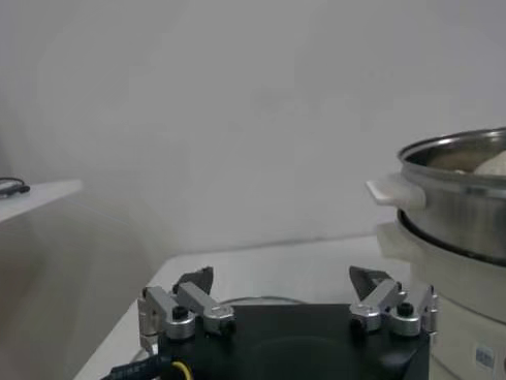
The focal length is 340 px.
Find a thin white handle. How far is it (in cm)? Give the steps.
Location: (392, 191)
Edges: (371, 192), (423, 192)
Size in the image = 423 - 371 = 52 px
Real size ~ 5.0 cm
Depth = focal length * real size / size in the image = 340 * 5.0 / 52 = 32.7 cm
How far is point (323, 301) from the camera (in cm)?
51.6
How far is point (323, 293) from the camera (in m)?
0.535
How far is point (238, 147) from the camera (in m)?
0.695
